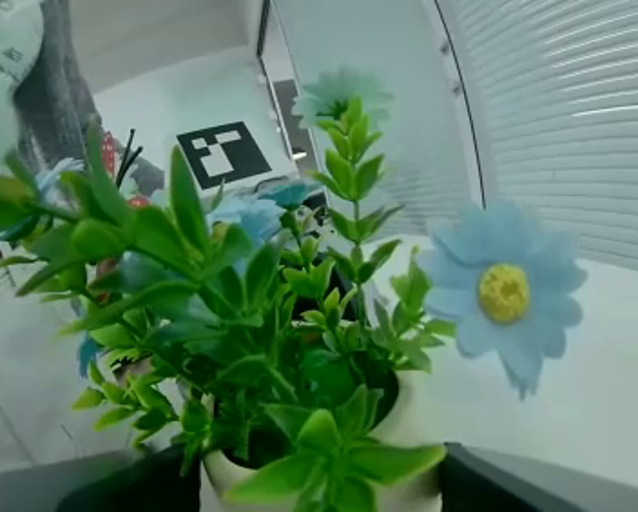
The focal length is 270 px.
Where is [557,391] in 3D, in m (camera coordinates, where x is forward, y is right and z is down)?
(0.134, 0.161, 0.082)

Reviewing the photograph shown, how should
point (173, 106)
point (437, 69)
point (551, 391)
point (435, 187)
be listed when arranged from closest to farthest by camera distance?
1. point (551, 391)
2. point (437, 69)
3. point (435, 187)
4. point (173, 106)

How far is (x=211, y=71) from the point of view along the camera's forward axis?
2285 mm

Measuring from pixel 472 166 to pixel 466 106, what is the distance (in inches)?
5.14

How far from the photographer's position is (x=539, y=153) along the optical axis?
432mm

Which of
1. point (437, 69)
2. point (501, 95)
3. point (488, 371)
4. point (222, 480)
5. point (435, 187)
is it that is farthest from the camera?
point (435, 187)

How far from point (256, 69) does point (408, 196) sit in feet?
7.483

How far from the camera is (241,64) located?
7.643 feet

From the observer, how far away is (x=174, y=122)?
2.273 metres

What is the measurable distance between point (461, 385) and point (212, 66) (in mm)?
3004

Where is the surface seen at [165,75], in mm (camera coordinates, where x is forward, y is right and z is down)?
(2202, -1368, -1707)

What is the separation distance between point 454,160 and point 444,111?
0.122m

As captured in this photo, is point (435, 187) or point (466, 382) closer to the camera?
point (466, 382)

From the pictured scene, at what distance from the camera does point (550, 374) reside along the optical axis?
0.490 ft

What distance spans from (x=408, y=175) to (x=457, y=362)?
761mm

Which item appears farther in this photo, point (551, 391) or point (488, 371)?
point (488, 371)

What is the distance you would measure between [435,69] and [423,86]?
0.214 ft

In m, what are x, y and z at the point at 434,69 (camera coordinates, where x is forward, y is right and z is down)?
(0.607, 0.274, -0.464)

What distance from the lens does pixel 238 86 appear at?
7.706ft

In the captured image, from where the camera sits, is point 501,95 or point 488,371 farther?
point 501,95

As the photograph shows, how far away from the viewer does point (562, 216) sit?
0.416 metres

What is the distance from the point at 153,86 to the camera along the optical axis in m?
2.187

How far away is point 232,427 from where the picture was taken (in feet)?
0.220
